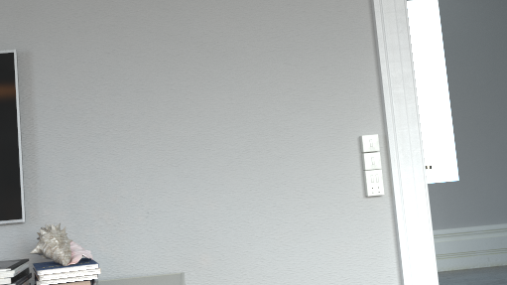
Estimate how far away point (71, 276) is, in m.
2.740
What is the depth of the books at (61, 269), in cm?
275.1
